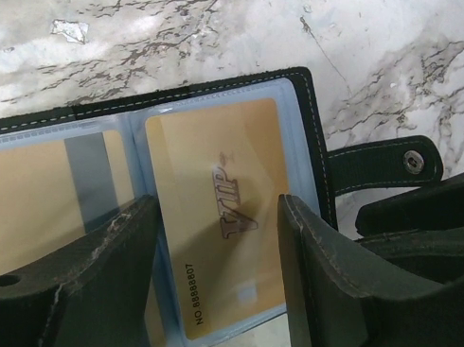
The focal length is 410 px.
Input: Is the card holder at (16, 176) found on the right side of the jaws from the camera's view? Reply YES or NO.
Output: NO.
